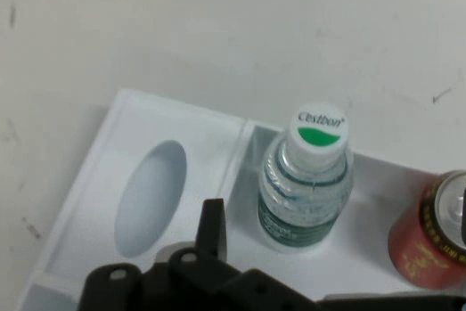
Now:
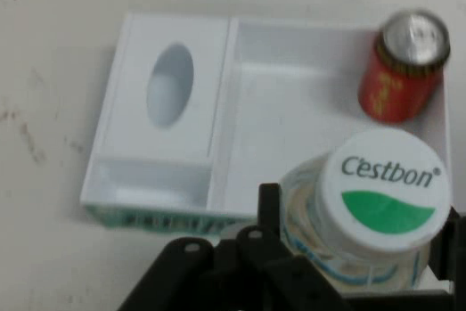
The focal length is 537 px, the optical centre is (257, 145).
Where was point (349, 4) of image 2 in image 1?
[402, 108]
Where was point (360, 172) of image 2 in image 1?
moved
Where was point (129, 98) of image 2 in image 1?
[96, 206]
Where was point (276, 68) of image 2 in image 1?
hidden
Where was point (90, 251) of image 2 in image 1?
out of view
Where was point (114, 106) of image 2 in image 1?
[74, 213]
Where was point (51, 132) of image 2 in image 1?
[10, 206]
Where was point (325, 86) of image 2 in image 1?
[351, 214]
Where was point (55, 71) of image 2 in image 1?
[34, 128]
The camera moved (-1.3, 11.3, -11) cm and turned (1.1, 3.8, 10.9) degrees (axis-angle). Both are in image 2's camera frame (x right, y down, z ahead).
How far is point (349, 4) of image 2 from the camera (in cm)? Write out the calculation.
Same point in image 1: (402, 108)
Lens distortion: small
Without the rotation = (402, 108) rotated by (-1.1, -3.8, -10.9) degrees = (356, 96)
Shift in y = 96 - 4 = 92 px
Pixels from centre = 96 - 145 = -49 px
Depth = (focal length * move down - pixels from centre * move ahead) / shift = (537 * 11.3 - (-49) * (-11)) / 92 = (6068.1 - 539) / 92 = 5529.1 / 92 = 60.1 cm
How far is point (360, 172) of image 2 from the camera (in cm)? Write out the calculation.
Same point in image 1: it moved, so can't triangulate
Depth by eye ≈ 14.9 cm
